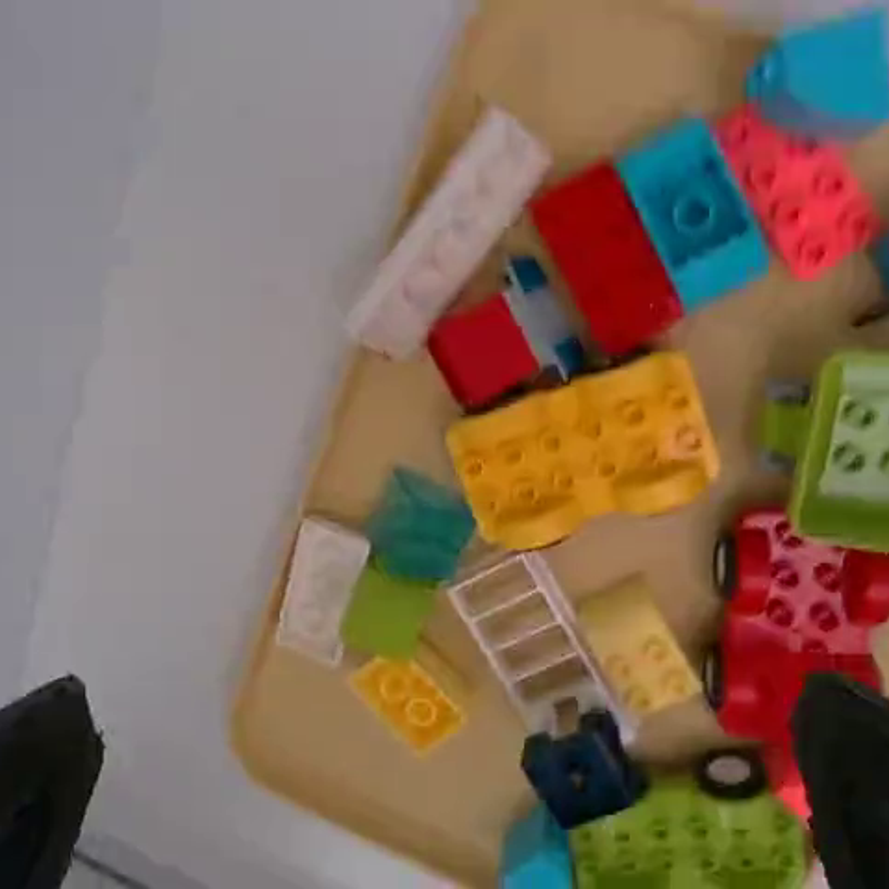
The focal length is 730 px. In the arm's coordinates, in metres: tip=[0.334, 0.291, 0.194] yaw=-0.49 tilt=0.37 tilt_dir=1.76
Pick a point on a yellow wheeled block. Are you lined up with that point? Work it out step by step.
Yellow wheeled block: pixel (586, 450)
Going straight down, the gripper lands at: (563, 459)
Gap right in the image ~ 0.008 m
Gap up in the image ~ 0.003 m
Image right, in the arm's axes = (cos(yaw), sin(yaw)) = (cos(-0.49), sin(-0.49)) = (0.882, -0.471)
Image up, in the arm's axes = (-sin(yaw), cos(yaw)) = (0.471, 0.882)
Move = gap right * image right + gap up * image up = 0.008 * (0.882, -0.471) + 0.003 * (0.471, 0.882) = (0.008, -0.001) m
Target = tip + move = (0.334, 0.291) + (0.008, -0.001) = (0.342, 0.290) m
Distance to move = sqrt(0.008**2 + (-0.001)**2) = 0.008 m
Lined up (within 0.02 m)? 0.008 < 0.02, so yes
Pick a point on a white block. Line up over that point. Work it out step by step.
White block: pixel (450, 230)
Going straight down, the gripper lands at: (563, 459)
Gap right in the image ~ -0.044 m
Gap up in the image ~ 0.087 m
Image right, in the arm's axes = (cos(yaw), sin(yaw)) = (cos(-0.49), sin(-0.49)) = (0.882, -0.471)
Image up, in the arm's axes = (-sin(yaw), cos(yaw)) = (0.471, 0.882)
Move = gap right * image right + gap up * image up = -0.044 * (0.882, -0.471) + 0.087 * (0.471, 0.882) = (0.002, 0.097) m
Target = tip + move = (0.334, 0.291) + (0.002, 0.097) = (0.336, 0.388) m
Distance to move = sqrt(0.002**2 + 0.097**2) = 0.097 m
Lined up before the move (within 0.02 m)? 0.097 >= 0.02, so no
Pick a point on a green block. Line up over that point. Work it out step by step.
Green block: pixel (388, 613)
Going straight down, the gripper lands at: (563, 459)
Gap right in the image ~ -0.073 m
Gap up in the image ~ -0.071 m
Image right, in the arm's axes = (cos(yaw), sin(yaw)) = (cos(-0.49), sin(-0.49)) = (0.882, -0.471)
Image up, in the arm's axes = (-sin(yaw), cos(yaw)) = (0.471, 0.882)
Move = gap right * image right + gap up * image up = -0.073 * (0.882, -0.471) + (-0.071) * (0.471, 0.882) = (-0.098, -0.028) m
Target = tip + move = (0.334, 0.291) + (-0.098, -0.028) = (0.236, 0.263) m
Distance to move = sqrt((-0.098)**2 + (-0.028)**2) = 0.102 m
Lined up before the move (within 0.02 m)? 0.102 >= 0.02, so no
